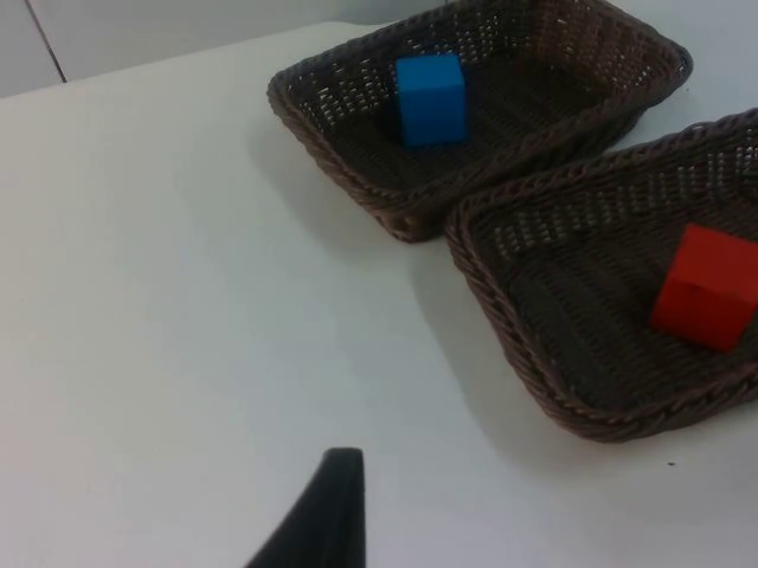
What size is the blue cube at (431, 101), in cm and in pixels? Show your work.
Actual span ≈ 6.8 cm
Endpoints: (427, 55), (436, 143)
Apparent span = √((436 - 427)² + (143 - 55)²) = 88 px
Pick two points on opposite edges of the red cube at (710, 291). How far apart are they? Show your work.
Actual span ≈ 6.7 cm
Endpoints: (693, 341), (731, 235)
Apparent span = √((731 - 693)² + (341 - 235)²) = 113 px
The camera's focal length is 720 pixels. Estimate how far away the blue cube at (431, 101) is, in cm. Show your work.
Depth = focal length × actual span / apparent span = 720 × 6.8 / 88 = 55.6 cm
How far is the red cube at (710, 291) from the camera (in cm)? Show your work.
Depth = focal length × actual span / apparent span = 720 × 6.7 / 113 = 42.7 cm
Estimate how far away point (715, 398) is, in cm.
37.4
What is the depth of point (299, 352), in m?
0.483
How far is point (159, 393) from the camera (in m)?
0.470
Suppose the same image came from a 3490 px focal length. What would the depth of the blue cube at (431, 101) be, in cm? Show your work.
Depth = focal length × actual span / apparent span = 3490 × 6.8 / 88 = 269.7 cm
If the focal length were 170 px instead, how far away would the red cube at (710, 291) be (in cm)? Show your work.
Depth = focal length × actual span / apparent span = 170 × 6.7 / 113 = 10.1 cm
